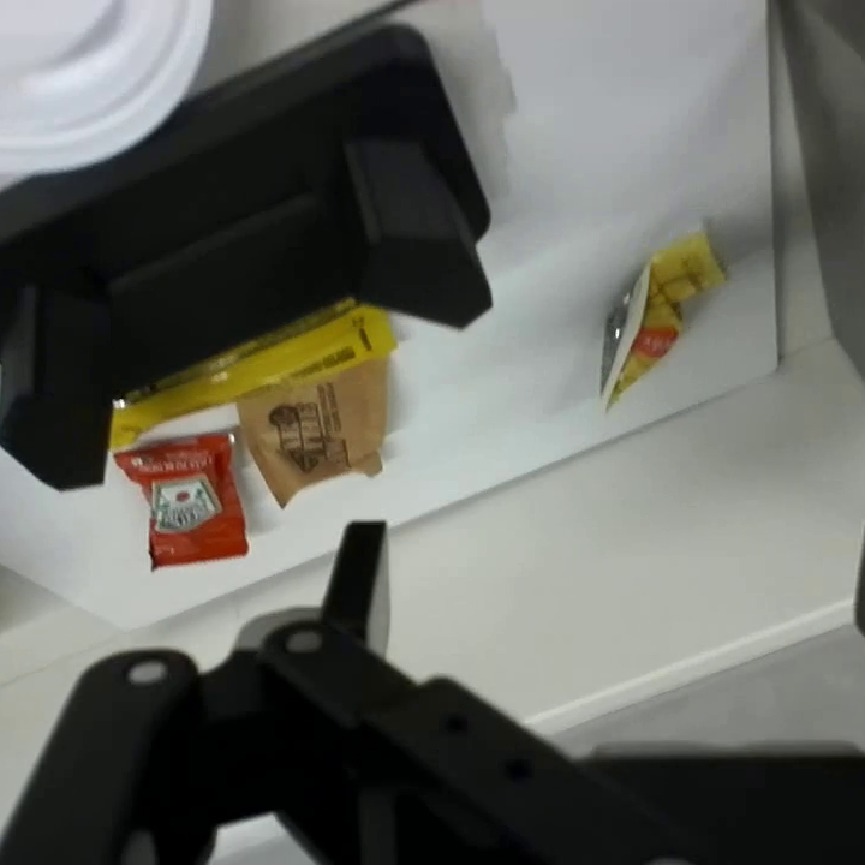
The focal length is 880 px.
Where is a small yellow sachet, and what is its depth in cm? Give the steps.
Position in the image: (681, 290)
Opposite edges: (603, 376), (708, 240)
Span in pixels = sqrt((708 - 603)^2 + (376 - 240)^2) = 172 px
Real span: about 5.7 cm
Depth = focal length * real span / span in pixels = 880 * 5.7 / 172 = 29.2 cm
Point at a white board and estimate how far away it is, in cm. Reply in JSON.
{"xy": [578, 145], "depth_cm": 24.3}
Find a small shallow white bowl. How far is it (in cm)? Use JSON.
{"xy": [36, 138], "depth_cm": 19.6}
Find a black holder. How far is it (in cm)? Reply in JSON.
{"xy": [219, 230], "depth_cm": 21.9}
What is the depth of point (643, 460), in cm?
35.3
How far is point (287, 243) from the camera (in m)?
0.224
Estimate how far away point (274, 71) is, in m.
0.208
